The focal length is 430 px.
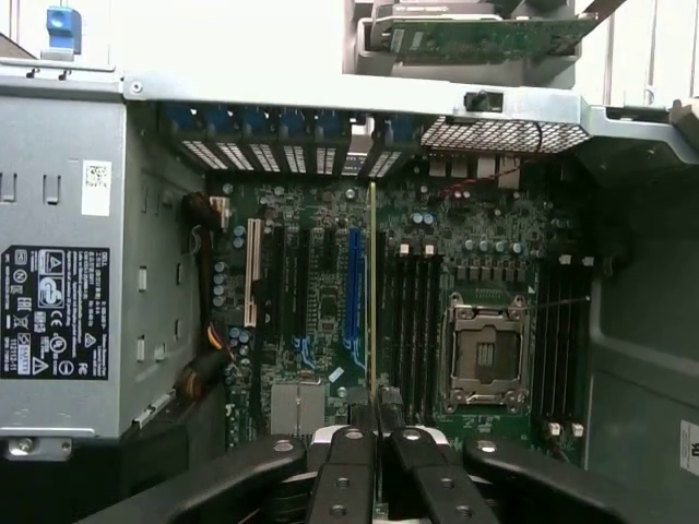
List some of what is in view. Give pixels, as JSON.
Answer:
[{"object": "ram", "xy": [371, 284]}]

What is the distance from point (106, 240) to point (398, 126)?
16.2 cm

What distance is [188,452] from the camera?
9.50 inches

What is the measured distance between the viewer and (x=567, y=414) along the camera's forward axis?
14.57 inches

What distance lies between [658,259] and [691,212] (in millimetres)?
43

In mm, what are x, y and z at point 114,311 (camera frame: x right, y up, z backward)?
(-114, -21, -207)

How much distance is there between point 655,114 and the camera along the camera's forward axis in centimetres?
23.4

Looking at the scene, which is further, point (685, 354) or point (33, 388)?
point (685, 354)

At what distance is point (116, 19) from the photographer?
357mm

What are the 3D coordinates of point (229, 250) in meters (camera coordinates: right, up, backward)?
(-0.097, 0.014, -0.351)

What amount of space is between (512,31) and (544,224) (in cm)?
15.6

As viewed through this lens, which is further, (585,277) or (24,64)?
(585,277)

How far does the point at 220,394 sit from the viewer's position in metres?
0.318

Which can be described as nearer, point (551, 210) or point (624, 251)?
point (624, 251)

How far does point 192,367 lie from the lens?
28.7cm

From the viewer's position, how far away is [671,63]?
39.1 centimetres

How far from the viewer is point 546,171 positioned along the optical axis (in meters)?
0.364

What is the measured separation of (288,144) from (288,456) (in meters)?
0.199
